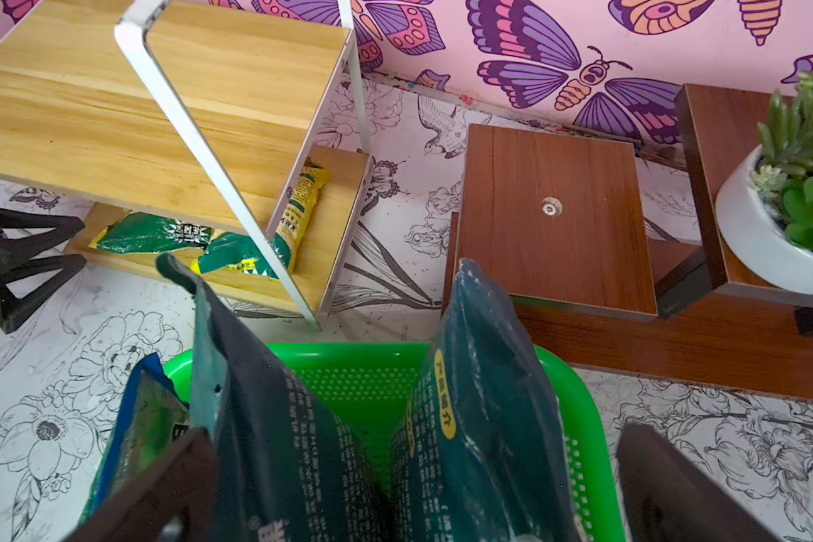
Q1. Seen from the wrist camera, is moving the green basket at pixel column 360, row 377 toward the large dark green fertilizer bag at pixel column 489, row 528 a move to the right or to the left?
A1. right

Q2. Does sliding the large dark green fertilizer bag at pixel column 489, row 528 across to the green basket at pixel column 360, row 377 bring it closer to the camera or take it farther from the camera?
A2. farther

